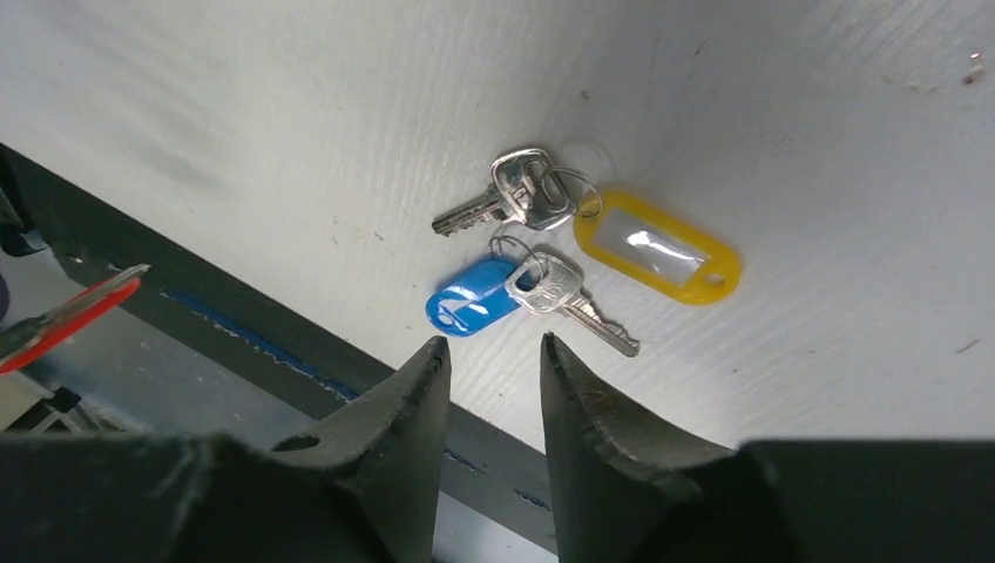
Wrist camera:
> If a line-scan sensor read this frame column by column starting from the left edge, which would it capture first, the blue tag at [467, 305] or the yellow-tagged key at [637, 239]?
the blue tag
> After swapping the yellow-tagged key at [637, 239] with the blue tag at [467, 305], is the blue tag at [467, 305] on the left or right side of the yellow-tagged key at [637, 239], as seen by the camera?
right
